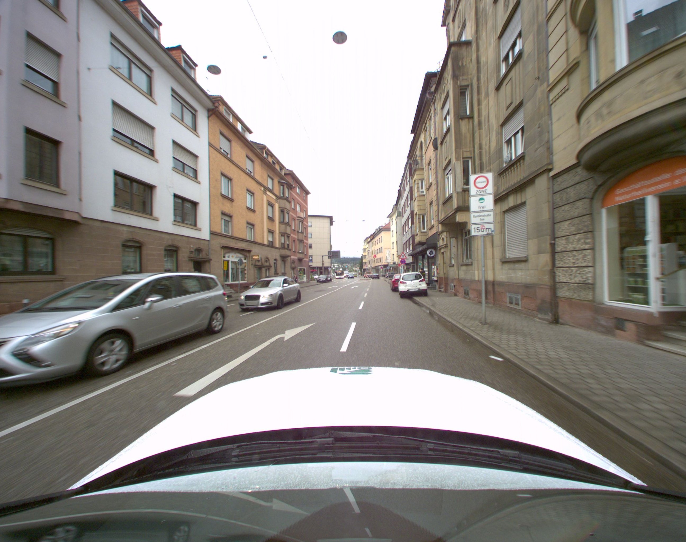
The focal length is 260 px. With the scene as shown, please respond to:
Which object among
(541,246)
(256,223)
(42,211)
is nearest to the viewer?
(541,246)

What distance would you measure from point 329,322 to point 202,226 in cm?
1497

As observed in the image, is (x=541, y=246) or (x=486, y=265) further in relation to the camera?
(x=486, y=265)

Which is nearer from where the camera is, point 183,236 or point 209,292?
point 209,292

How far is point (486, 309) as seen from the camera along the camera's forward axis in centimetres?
941

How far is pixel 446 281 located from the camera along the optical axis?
663 inches

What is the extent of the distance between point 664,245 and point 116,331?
32.6ft

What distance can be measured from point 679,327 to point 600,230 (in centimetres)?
218

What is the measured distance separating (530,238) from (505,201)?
2.07 metres

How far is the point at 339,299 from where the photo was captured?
50.0ft

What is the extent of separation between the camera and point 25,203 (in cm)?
856

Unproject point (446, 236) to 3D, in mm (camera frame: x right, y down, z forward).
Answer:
(6456, -2109, 16883)

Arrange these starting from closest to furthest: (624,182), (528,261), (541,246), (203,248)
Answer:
(624,182)
(541,246)
(528,261)
(203,248)

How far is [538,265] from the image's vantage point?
7.33m

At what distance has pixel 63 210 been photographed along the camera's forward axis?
31.6 feet

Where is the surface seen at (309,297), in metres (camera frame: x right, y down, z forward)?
(-2.59, 1.84, 17.19)

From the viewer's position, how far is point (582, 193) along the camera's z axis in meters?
5.84

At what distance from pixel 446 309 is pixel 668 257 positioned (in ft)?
19.1

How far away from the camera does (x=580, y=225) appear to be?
590cm

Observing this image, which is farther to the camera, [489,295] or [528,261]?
[489,295]

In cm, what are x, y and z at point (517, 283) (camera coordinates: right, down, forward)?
(567, 45, 860)

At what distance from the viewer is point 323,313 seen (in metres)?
9.95

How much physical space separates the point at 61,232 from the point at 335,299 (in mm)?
12156
